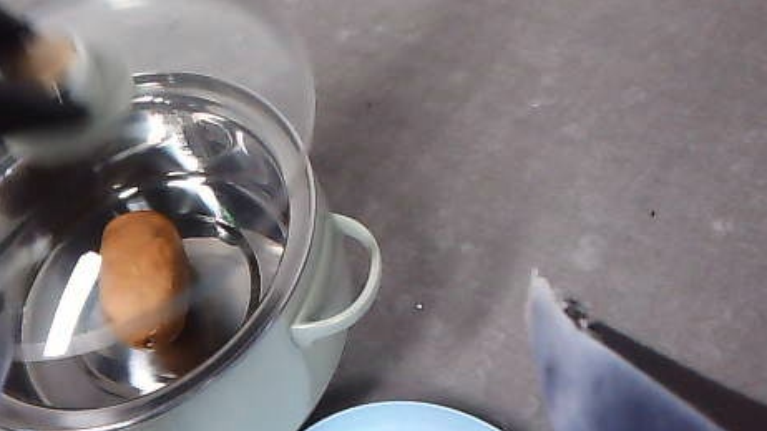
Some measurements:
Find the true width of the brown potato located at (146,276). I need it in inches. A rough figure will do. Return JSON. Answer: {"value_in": 2}
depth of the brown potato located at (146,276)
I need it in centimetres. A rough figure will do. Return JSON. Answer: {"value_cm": 43}
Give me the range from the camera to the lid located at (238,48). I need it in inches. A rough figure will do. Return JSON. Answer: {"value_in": 26}
